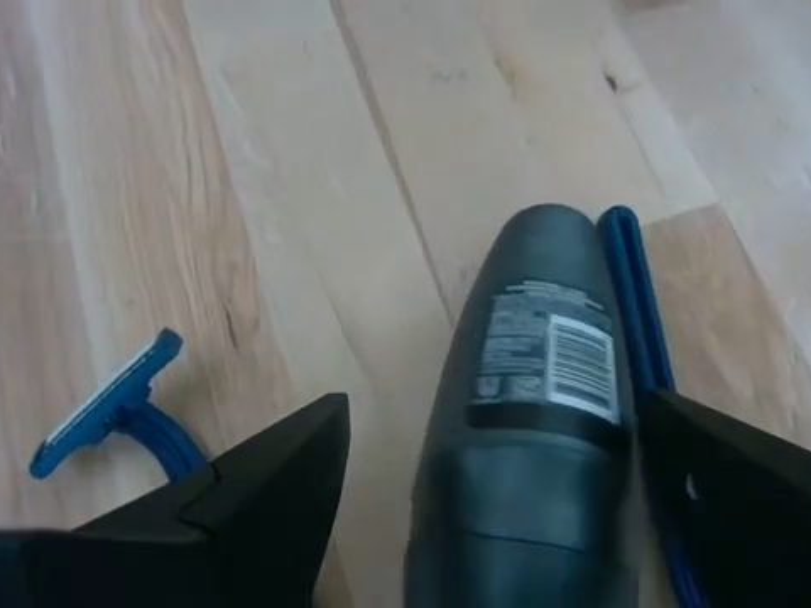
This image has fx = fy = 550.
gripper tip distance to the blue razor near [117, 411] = 8.4 centimetres
